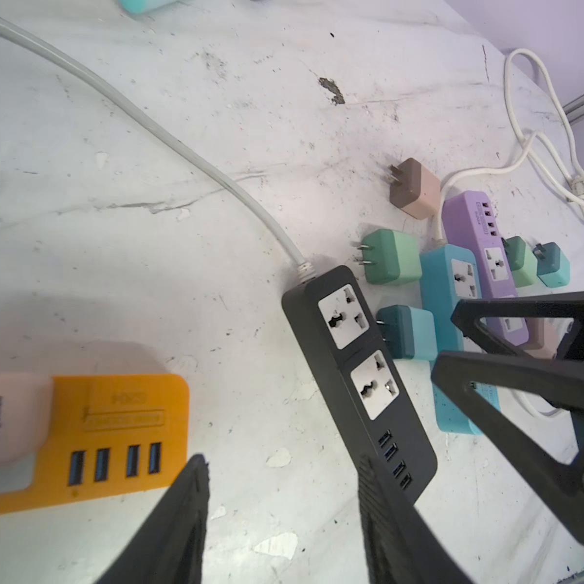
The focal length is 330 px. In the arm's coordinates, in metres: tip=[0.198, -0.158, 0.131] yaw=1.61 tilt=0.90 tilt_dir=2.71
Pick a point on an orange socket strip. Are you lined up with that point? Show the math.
Orange socket strip: at (117, 412)
Where the gripper would land if it went straight down: (186, 440)
Gap right in the image ≈ -0.040 m
Gap up in the image ≈ 0.016 m
Image right, in the arm's axes = (cos(yaw), sin(yaw)) = (cos(1.61), sin(1.61)) = (-0.039, 0.999)
Image up, in the arm's axes = (-sin(yaw), cos(yaw)) = (-0.999, -0.039)
Move = gap right * image right + gap up * image up = -0.040 * (-0.039, 0.999) + 0.016 * (-0.999, -0.039) = (-0.014, -0.041) m
Target = tip + move = (0.198, -0.158) + (-0.014, -0.041) = (0.184, -0.199) m
Distance to move = sqrt((-0.014)^2 + (-0.041)^2) = 0.043 m
Lined up (within 0.02 m)? 0.043 >= 0.02, so no
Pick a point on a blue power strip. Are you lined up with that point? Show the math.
Blue power strip: at (447, 282)
Where the gripper would land if it went straight down: (186, 440)
Gap right in the image ≈ 0.216 m
Gap up in the image ≈ 0.114 m
Image right, in the arm's axes = (cos(yaw), sin(yaw)) = (cos(1.61), sin(1.61)) = (-0.039, 0.999)
Image up, in the arm's axes = (-sin(yaw), cos(yaw)) = (-0.999, -0.039)
Move = gap right * image right + gap up * image up = 0.216 * (-0.039, 0.999) + 0.114 * (-0.999, -0.039) = (-0.122, 0.211) m
Target = tip + move = (0.198, -0.158) + (-0.122, 0.211) = (0.076, 0.053) m
Distance to move = sqrt((-0.122)^2 + 0.211^2) = 0.244 m
Lined up (within 0.02 m)? 0.244 >= 0.02, so no
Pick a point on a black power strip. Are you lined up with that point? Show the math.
Black power strip: at (337, 333)
Where the gripper would land if it went straight down: (186, 440)
Gap right in the image ≈ 0.086 m
Gap up in the image ≈ 0.060 m
Image right, in the arm's axes = (cos(yaw), sin(yaw)) = (cos(1.61), sin(1.61)) = (-0.039, 0.999)
Image up, in the arm's axes = (-sin(yaw), cos(yaw)) = (-0.999, -0.039)
Move = gap right * image right + gap up * image up = 0.086 * (-0.039, 0.999) + 0.060 * (-0.999, -0.039) = (-0.063, 0.084) m
Target = tip + move = (0.198, -0.158) + (-0.063, 0.084) = (0.135, -0.074) m
Distance to move = sqrt((-0.063)^2 + 0.084^2) = 0.105 m
Lined up (within 0.02 m)? 0.105 >= 0.02, so no
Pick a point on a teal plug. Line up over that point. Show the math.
Teal plug: at (522, 260)
Where the gripper would land if it went straight down: (186, 440)
Gap right in the image ≈ 0.365 m
Gap up in the image ≈ 0.163 m
Image right, in the arm's axes = (cos(yaw), sin(yaw)) = (cos(1.61), sin(1.61)) = (-0.039, 0.999)
Image up, in the arm's axes = (-sin(yaw), cos(yaw)) = (-0.999, -0.039)
Move = gap right * image right + gap up * image up = 0.365 * (-0.039, 0.999) + 0.163 * (-0.999, -0.039) = (-0.177, 0.358) m
Target = tip + move = (0.198, -0.158) + (-0.177, 0.358) = (0.021, 0.200) m
Distance to move = sqrt((-0.177)^2 + 0.358^2) = 0.399 m
Lined up already (within 0.02 m)? 0.399 >= 0.02, so no
